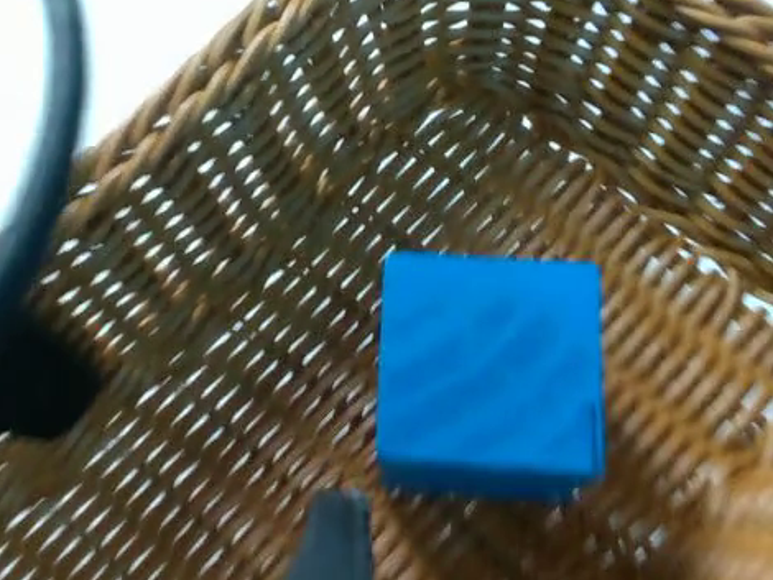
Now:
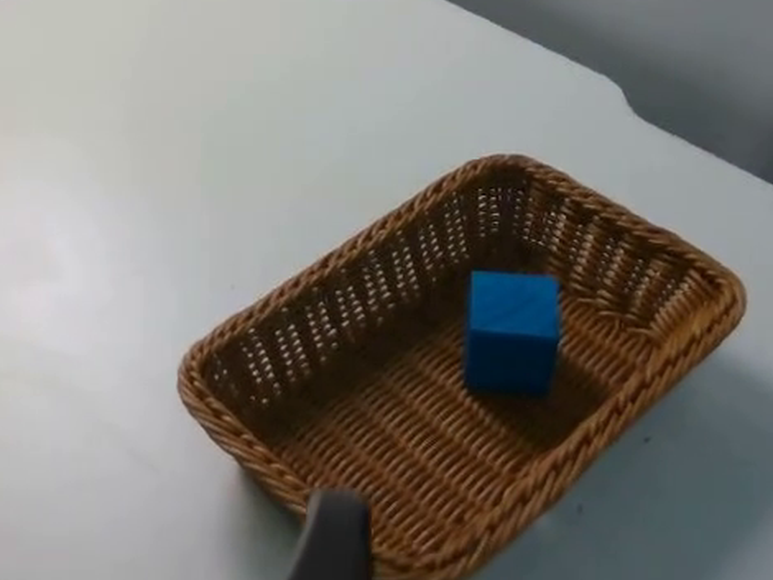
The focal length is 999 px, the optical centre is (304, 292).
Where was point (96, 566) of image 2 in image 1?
out of view
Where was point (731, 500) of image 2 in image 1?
out of view
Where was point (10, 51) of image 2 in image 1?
out of view
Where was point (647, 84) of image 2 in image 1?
out of view
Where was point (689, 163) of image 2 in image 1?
out of view
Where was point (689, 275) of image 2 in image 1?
out of view
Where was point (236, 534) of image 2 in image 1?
out of view
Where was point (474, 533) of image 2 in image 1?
out of view
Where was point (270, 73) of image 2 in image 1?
out of view
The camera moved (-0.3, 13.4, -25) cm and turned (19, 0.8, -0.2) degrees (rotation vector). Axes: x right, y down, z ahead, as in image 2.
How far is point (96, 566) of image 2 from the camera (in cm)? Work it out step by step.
In image 1: out of view, so can't triangulate
Depth ~ 54.1 cm
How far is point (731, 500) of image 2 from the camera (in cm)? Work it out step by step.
In image 1: out of view, so can't triangulate
Depth ~ 56.8 cm
